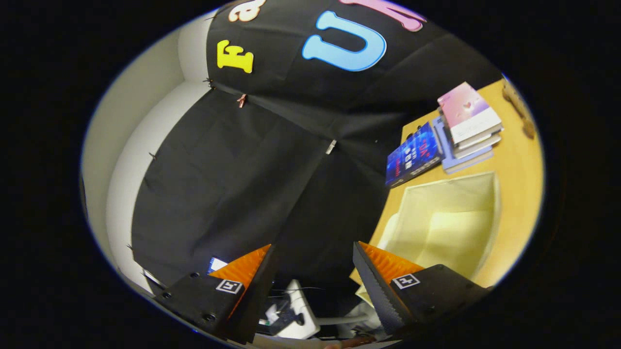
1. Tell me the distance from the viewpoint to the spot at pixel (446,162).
It's about 13.1 in away.
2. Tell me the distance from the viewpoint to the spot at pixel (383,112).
It's about 27.1 in away.
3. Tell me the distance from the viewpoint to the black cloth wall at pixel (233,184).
It's about 30.4 in away.
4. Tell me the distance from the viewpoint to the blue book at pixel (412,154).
It's about 18.8 in away.
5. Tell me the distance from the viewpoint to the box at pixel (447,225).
It's about 10.6 in away.
